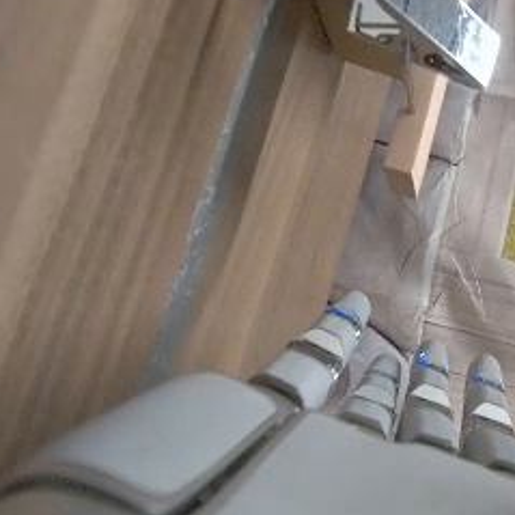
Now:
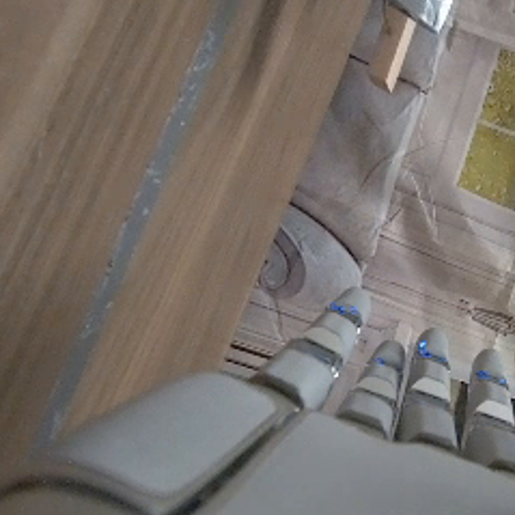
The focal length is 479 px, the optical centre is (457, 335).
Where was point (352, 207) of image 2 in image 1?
[392, 297]
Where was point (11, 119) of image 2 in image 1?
out of view
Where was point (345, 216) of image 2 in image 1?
[386, 307]
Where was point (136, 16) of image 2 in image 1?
[109, 211]
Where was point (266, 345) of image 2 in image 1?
hidden
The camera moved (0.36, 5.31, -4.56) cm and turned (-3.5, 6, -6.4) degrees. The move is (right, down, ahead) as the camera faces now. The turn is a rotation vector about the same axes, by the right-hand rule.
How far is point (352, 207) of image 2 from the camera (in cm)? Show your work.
Same point in image 1: (392, 297)
Lens distortion: small, but non-square pixels can throw off triangulation
Depth by eye ≈ 51.6 cm
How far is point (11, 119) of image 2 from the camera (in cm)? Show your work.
Same point in image 1: out of view, so can't triangulate
Depth by eye ≈ 14.2 cm
